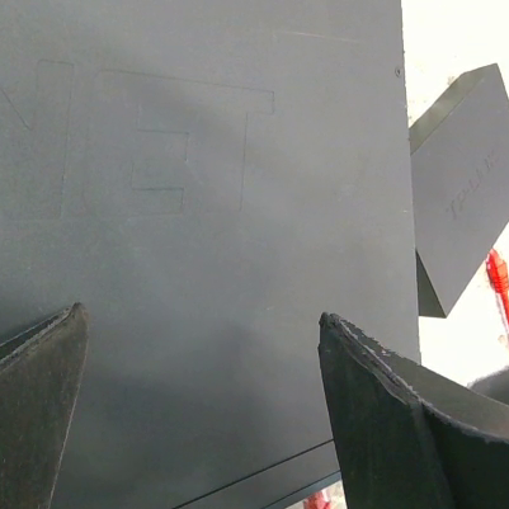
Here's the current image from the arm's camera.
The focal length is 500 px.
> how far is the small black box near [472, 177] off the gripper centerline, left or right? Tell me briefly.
From here, 6.6 inches right.
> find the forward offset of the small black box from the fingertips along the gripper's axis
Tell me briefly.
6.7 inches.
